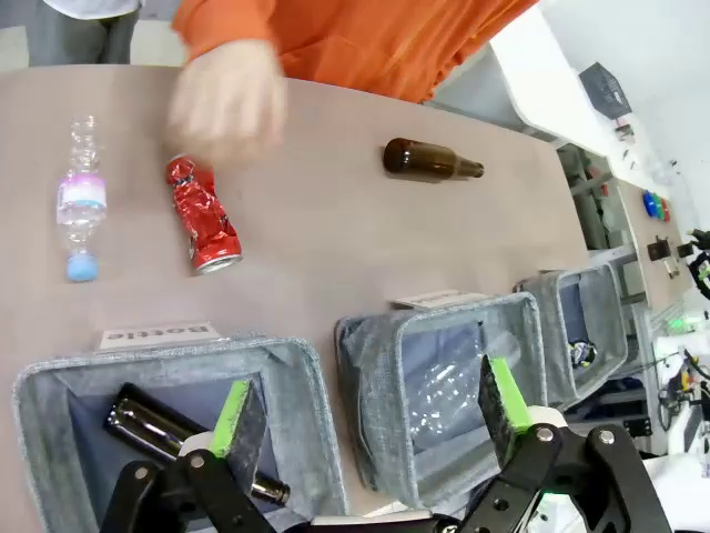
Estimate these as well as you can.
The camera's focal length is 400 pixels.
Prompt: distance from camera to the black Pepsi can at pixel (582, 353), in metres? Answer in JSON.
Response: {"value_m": 0.686}

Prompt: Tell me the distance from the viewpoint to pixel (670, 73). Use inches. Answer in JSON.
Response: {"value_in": 80.3}

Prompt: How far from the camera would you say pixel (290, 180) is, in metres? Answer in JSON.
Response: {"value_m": 0.497}

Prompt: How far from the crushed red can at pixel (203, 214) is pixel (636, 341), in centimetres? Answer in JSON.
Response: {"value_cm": 190.6}

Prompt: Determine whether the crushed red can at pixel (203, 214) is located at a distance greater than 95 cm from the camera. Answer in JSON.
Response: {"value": false}

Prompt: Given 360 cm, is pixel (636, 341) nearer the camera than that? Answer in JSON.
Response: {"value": true}

